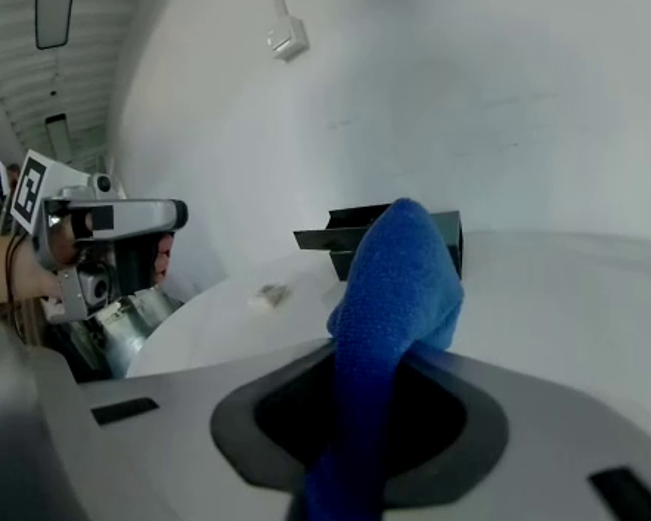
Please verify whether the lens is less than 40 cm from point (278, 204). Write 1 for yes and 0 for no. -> 0
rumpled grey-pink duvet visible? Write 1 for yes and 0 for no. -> 0
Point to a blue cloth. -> (391, 288)
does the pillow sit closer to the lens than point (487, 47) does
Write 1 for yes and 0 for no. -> Pillow not visible.
